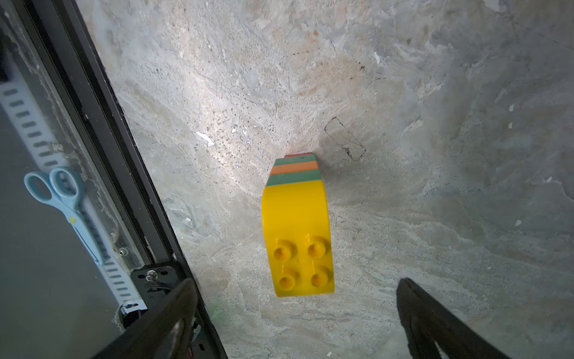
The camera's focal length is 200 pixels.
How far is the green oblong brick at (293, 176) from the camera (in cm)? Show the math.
Actual span ≈ 3.0 cm
Endpoints: (267, 180), (320, 174)
Span in the image = √((320 - 267)² + (180 - 174)²) = 53 px
Distance from the camera = focal length · actual span / span in the image = 200 · 3.0 / 53 = 11.3 cm
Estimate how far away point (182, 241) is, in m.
0.283
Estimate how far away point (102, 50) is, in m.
0.212
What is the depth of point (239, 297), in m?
0.311
